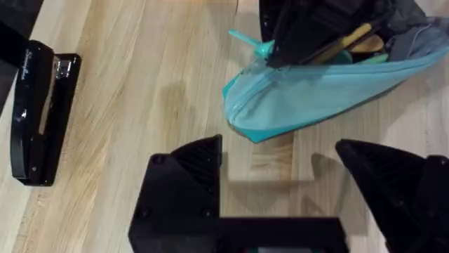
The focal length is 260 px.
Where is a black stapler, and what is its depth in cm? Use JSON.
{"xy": [49, 70], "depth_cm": 32.6}
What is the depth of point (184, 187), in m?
0.129
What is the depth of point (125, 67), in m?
0.357
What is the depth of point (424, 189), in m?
0.131
